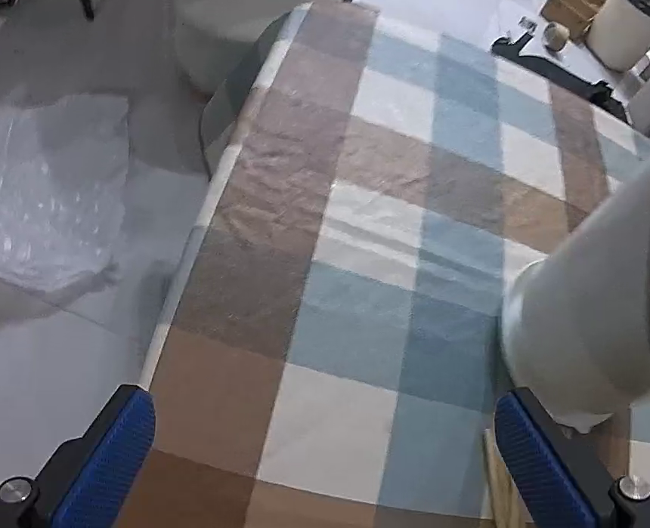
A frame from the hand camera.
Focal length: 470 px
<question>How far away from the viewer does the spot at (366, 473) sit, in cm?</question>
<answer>22.2 centimetres</answer>
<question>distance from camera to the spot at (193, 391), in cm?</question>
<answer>21.9 centimetres</answer>
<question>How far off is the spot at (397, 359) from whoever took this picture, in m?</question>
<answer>0.254 metres</answer>
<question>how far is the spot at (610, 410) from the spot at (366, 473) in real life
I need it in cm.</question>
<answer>14.3 centimetres</answer>
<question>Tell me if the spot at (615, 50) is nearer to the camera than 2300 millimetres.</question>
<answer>yep</answer>
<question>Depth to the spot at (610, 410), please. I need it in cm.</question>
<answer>21.9 centimetres</answer>
